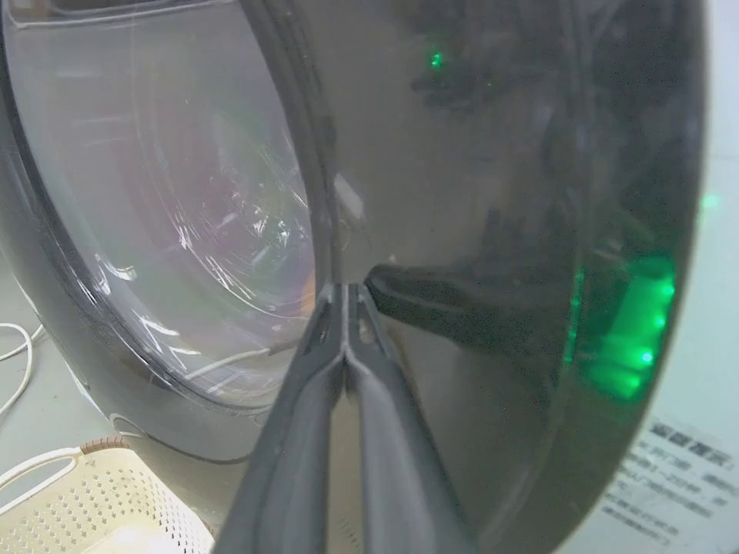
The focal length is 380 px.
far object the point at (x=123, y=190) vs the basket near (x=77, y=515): the basket near (x=77, y=515)
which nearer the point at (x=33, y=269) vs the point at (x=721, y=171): the point at (x=721, y=171)
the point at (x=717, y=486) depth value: 111 millimeters
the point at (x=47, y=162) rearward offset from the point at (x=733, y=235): 181 millimeters
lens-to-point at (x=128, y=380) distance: 286 millimeters
